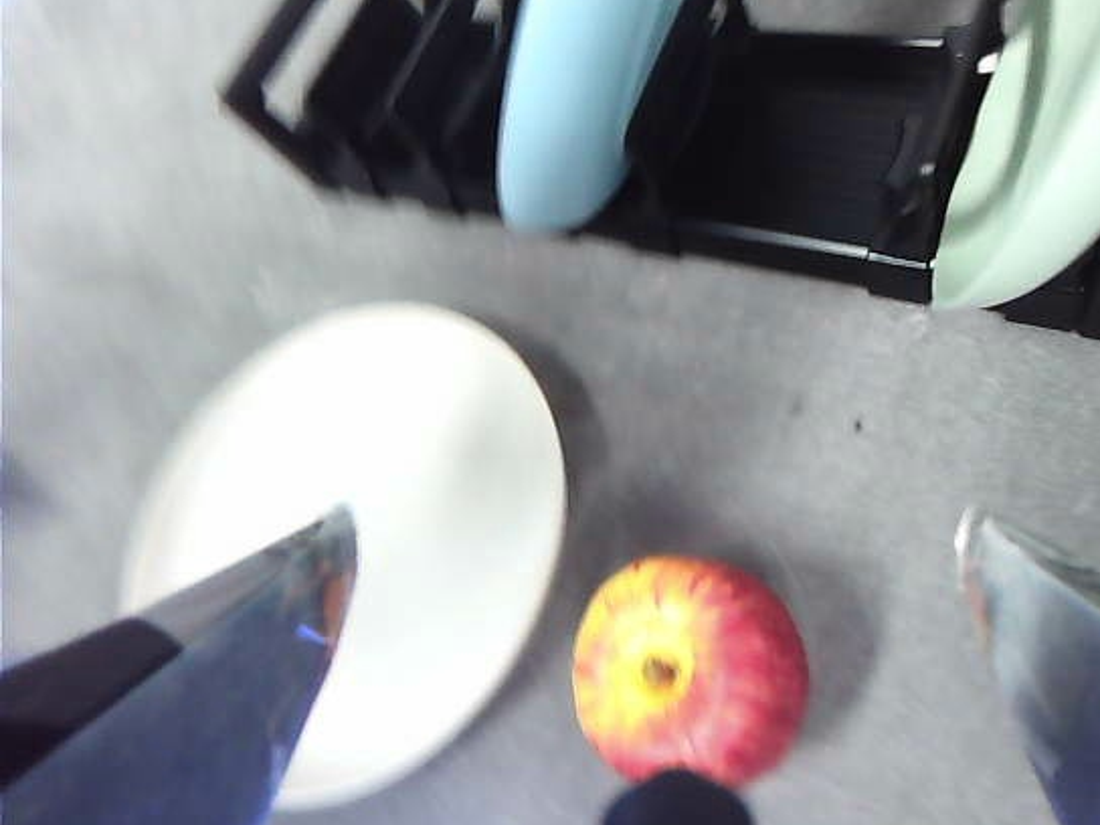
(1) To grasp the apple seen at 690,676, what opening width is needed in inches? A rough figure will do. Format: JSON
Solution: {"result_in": 3}
